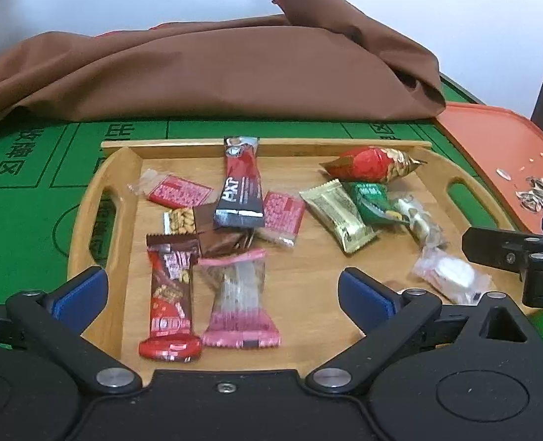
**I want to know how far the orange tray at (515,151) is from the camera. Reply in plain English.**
The orange tray at (515,151) sits 50.1 centimeters from the camera.

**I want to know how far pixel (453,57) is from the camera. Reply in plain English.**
Pixel (453,57) sits 104.6 centimeters from the camera.

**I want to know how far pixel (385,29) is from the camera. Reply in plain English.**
Pixel (385,29) sits 60.1 centimeters from the camera.

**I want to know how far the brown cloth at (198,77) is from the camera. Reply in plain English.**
The brown cloth at (198,77) sits 43.5 centimeters from the camera.

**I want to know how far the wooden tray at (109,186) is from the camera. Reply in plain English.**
The wooden tray at (109,186) sits 28.5 centimeters from the camera.

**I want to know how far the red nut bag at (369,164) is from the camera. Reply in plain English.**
The red nut bag at (369,164) sits 32.9 centimeters from the camera.

